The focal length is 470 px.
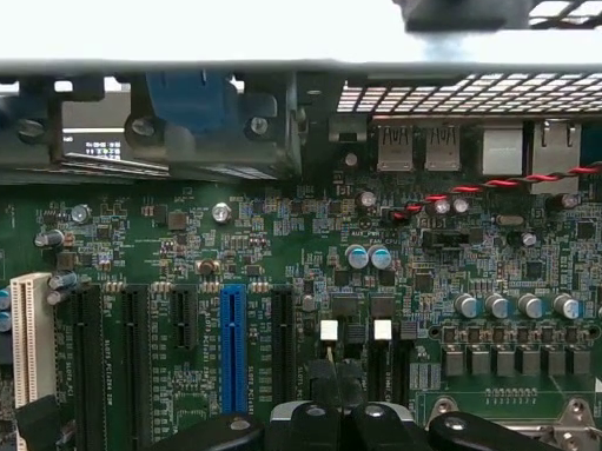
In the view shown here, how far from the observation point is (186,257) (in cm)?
19.4

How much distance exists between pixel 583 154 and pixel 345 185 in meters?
0.096

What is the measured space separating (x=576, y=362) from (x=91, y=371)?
0.655 ft

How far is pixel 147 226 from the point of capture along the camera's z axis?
0.634ft

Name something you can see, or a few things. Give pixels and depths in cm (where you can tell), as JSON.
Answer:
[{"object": "motherboard", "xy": [286, 250], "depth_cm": 19.3}, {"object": "red-black twisted wire", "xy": [546, 176]}]

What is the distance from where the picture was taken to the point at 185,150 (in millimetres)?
83

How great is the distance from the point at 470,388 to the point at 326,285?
75 mm

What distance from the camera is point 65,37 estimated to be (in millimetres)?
40

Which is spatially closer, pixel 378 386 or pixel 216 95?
pixel 216 95

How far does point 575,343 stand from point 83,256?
0.209m

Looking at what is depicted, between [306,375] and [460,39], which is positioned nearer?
[460,39]

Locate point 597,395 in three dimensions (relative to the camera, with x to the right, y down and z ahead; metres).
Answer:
(0.125, 0.072, 0.193)

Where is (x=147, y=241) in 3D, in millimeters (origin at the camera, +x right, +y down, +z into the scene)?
(-64, 7, 194)

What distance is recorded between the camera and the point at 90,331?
0.191m

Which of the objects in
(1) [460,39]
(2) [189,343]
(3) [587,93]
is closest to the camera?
(1) [460,39]

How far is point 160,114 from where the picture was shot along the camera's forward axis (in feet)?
0.230

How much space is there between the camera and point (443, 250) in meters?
0.190

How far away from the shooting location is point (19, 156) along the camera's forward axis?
0.084 m
